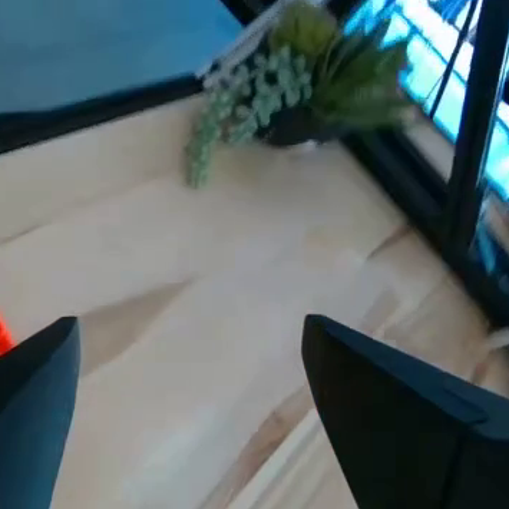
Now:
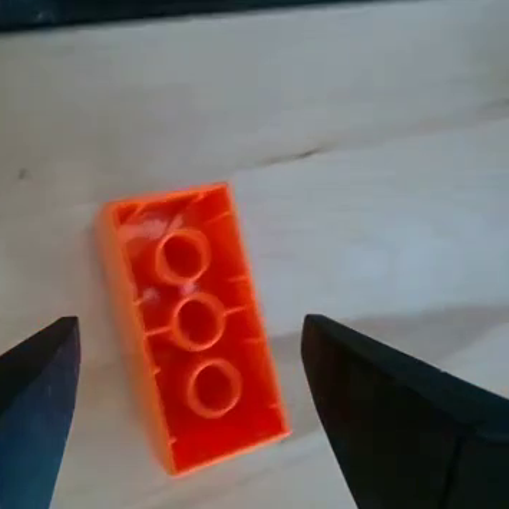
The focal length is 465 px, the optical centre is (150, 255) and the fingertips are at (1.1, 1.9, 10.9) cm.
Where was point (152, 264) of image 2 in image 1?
out of view
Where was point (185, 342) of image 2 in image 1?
out of view
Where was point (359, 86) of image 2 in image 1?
[51, 187]
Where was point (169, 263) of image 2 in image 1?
out of view
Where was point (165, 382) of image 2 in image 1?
out of view
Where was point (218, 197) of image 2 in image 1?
out of view
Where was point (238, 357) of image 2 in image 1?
out of view
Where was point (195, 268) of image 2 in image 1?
out of view
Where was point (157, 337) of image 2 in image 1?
out of view
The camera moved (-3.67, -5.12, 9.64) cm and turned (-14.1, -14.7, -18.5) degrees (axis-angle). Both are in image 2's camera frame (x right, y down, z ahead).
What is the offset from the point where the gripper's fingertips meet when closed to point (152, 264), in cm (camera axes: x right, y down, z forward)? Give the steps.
Match in image 1: out of view, so can't triangulate
Estimated depth ≈ 10.6 cm
Right of the camera = (x - centre x) · depth / focal length = (152 - 150) · 10.6 / 465 = 0.0 cm
Down from the camera = (y - centre y) · depth / focal length = (264 - 255) · 10.6 / 465 = 0.2 cm
From the fingertips = (right, down, depth) - fingertips = (0.0, 0.2, 10.6) - (1.1, 1.9, 10.9) = (-1.1, -1.7, -0.3) cm
Between the fingers? maybe
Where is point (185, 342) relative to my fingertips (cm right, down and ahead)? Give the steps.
Match in image 1: out of view, so can't triangulate
Estimated depth ≈ 10.4 cm
Right of the camera = (x - centre x) · depth / focal length = (185 - 150) · 10.4 / 465 = 0.8 cm
Down from the camera = (y - centre y) · depth / focal length = (342 - 255) · 10.4 / 465 = 1.9 cm
From the fingertips = (right, down, depth) - fingertips = (0.8, 1.9, 10.4) - (1.1, 1.9, 10.9) = (-0.3, 0.0, -0.5) cm
Between the fingers? yes
